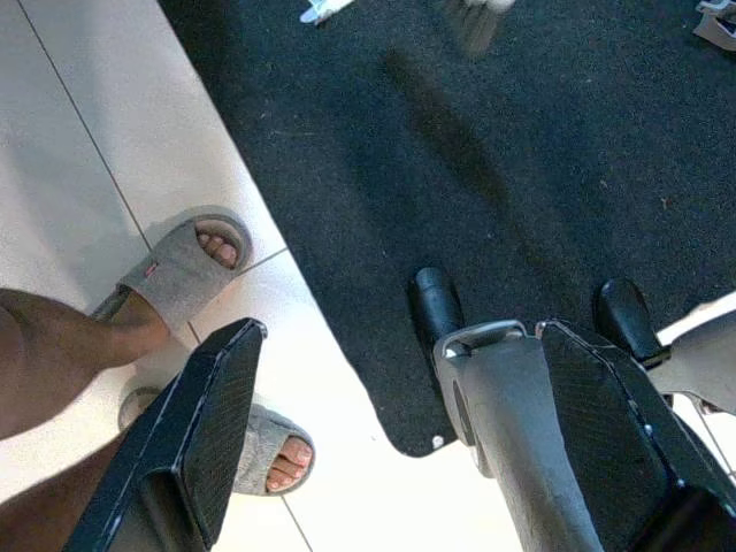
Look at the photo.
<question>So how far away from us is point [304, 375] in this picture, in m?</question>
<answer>0.648 metres</answer>
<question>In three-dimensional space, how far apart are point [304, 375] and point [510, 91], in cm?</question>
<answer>48.1 centimetres</answer>
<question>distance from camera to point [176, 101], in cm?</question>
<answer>64.2 centimetres</answer>
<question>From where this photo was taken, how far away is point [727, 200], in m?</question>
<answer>0.626 metres</answer>
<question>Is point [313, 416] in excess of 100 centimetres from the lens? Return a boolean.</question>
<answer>false</answer>
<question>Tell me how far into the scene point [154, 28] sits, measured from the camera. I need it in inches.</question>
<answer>25.4 inches</answer>
